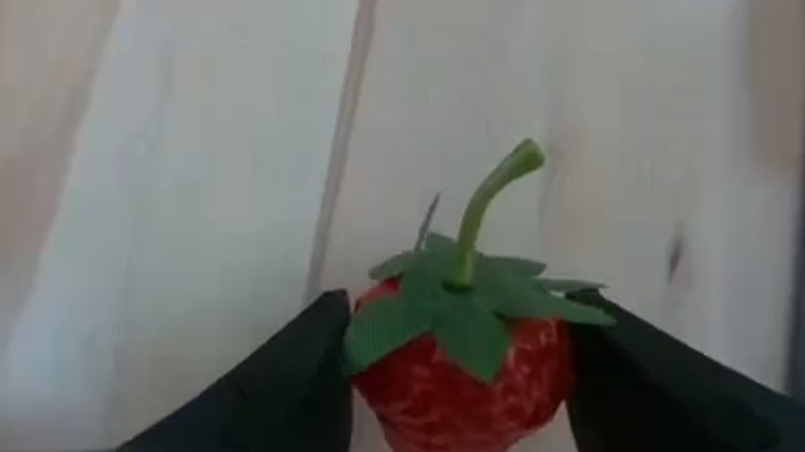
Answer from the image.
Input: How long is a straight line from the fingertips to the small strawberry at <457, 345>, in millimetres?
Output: About 20 mm from the small strawberry at <457, 345>.
